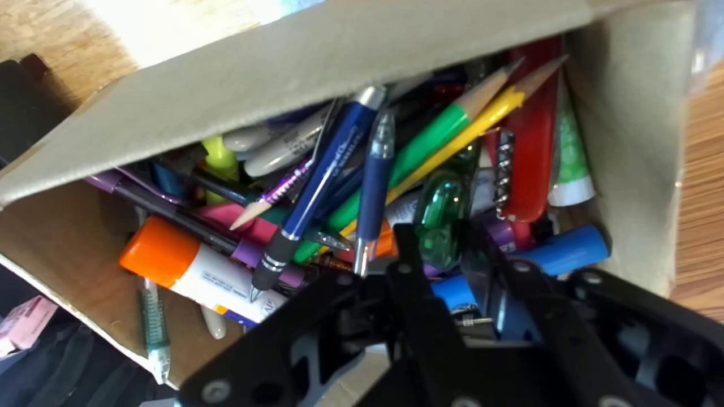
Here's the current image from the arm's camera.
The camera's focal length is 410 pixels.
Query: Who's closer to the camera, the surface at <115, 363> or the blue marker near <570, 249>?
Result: The blue marker near <570, 249>
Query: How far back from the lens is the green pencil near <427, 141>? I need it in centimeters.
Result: ~15.0 cm
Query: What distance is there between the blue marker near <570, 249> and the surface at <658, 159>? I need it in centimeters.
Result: ~7.0 cm
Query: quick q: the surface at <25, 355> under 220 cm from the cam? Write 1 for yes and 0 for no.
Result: 1
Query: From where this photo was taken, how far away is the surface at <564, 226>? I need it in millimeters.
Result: ~204 mm
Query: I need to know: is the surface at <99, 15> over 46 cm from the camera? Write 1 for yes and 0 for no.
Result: 1
